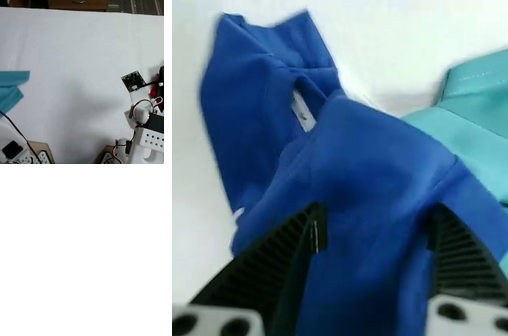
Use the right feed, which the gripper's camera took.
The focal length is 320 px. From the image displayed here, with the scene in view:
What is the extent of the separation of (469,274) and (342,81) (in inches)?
5.25

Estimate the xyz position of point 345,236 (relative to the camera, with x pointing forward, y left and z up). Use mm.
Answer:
(133, -2, -28)

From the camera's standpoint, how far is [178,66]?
0.212 m

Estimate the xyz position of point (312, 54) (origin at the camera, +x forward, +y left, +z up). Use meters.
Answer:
(0.189, 0.016, 0.068)

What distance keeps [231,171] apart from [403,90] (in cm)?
12.3

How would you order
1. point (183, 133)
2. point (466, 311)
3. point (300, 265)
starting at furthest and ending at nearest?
point (183, 133) > point (300, 265) > point (466, 311)

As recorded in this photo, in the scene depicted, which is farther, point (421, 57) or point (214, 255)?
point (214, 255)

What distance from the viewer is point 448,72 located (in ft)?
0.575

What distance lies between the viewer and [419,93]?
0.183m

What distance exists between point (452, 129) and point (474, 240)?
0.239 ft

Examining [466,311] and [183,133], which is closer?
[466,311]

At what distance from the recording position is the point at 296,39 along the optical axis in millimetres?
189

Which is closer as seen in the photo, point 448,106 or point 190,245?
point 448,106

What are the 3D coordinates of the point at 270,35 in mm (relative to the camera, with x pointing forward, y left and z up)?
(190, 42, 80)

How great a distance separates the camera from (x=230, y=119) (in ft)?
0.653

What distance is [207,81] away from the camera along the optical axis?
7.69 inches

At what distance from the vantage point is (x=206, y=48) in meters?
0.205

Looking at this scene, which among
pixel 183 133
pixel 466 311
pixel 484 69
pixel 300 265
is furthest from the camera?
pixel 183 133

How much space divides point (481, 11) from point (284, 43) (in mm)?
110

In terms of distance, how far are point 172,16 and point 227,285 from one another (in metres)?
0.192

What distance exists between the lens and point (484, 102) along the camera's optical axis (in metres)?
0.172

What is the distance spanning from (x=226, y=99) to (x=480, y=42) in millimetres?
148

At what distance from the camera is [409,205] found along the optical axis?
123 mm
